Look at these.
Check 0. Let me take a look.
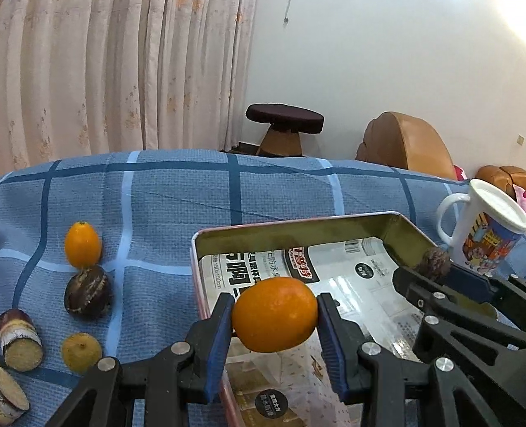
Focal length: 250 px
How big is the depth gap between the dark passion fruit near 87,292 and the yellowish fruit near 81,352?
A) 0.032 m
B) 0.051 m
A) 0.032 m
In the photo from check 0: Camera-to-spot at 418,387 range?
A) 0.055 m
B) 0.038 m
A) 0.055 m
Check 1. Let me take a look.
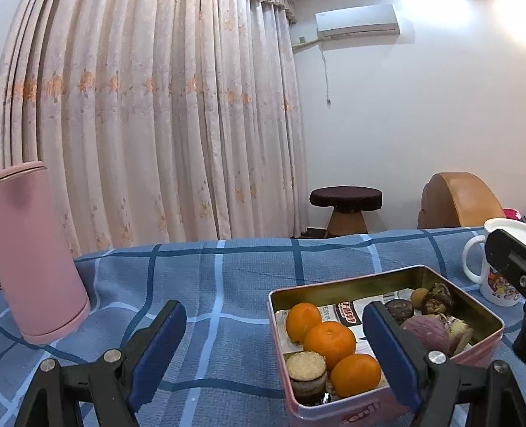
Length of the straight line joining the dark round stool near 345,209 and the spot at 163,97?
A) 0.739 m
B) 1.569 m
B) 1.569 m
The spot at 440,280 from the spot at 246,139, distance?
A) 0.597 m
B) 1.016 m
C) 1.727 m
C) 1.727 m
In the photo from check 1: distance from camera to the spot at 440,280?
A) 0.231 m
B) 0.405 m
A) 0.231 m
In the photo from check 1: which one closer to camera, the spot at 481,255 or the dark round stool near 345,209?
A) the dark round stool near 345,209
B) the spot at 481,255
B) the spot at 481,255
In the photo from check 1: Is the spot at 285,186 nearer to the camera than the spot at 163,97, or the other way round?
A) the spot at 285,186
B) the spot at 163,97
B) the spot at 163,97
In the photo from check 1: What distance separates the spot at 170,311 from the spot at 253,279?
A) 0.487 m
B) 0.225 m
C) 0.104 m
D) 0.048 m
B) 0.225 m
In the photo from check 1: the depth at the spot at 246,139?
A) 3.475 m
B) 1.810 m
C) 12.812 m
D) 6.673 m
B) 1.810 m
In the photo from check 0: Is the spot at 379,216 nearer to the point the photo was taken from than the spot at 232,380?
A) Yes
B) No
B) No
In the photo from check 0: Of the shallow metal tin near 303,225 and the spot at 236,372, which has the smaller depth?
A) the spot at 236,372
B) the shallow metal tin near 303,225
A) the spot at 236,372
